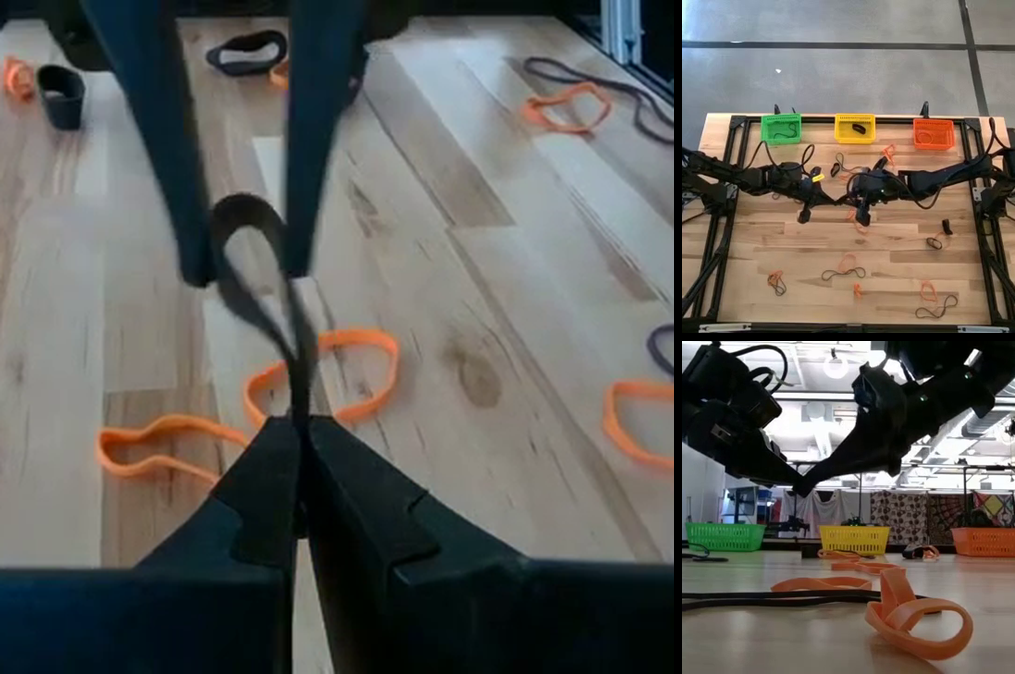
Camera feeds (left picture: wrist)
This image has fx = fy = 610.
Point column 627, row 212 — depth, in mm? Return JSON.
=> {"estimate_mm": 372}
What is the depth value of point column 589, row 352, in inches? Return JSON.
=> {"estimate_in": 11.2}
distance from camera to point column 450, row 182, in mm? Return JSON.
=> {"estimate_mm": 369}
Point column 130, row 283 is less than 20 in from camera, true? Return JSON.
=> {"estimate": true}
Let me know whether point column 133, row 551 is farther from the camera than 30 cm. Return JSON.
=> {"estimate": false}
